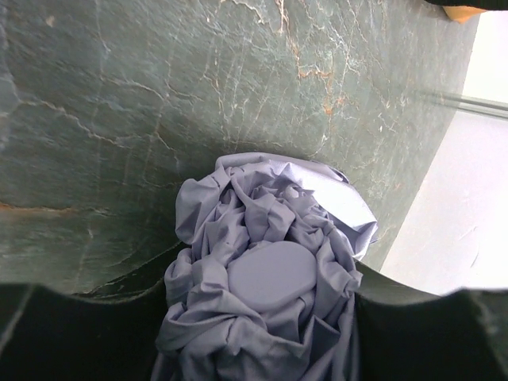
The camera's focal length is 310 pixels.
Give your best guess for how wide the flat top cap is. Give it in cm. It's about 2.5 cm across.
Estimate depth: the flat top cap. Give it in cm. The camera is 8.8 cm from the flat top cap.
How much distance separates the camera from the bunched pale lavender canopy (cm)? The camera is 9.9 cm from the bunched pale lavender canopy.
